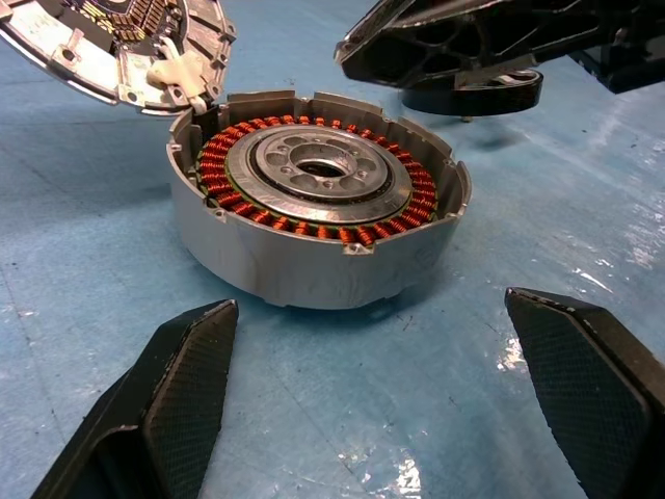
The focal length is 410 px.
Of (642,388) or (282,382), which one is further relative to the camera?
(282,382)

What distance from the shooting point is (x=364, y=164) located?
0.143 metres

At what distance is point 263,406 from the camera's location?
10.3 cm

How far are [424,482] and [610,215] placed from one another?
19.2cm

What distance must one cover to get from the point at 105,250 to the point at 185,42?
76mm

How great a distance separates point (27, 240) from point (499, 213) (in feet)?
0.621

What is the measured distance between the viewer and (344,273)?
0.356 ft

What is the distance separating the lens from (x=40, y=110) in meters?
0.179

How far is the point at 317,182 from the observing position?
0.421ft

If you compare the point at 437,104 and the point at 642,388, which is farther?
the point at 437,104

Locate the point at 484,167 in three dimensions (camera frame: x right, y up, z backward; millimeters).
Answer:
(86, 47, -231)

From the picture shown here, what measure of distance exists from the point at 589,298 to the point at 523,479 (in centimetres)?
8.9

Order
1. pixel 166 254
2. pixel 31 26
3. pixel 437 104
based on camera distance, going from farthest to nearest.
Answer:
pixel 437 104, pixel 166 254, pixel 31 26

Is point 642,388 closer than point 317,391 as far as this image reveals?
Yes

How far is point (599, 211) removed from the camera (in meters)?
0.219

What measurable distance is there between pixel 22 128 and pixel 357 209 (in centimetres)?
14.9

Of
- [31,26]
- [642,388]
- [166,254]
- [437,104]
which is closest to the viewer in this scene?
[642,388]

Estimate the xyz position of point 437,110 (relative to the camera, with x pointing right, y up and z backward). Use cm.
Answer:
(6.2, 8.4, -24.2)

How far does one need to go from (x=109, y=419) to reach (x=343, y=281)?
6.4 centimetres

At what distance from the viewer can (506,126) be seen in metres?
0.285

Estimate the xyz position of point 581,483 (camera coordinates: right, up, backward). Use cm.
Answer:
(4.6, -4.3, -7.5)

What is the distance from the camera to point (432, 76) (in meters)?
0.109

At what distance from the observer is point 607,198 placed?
9.25 inches
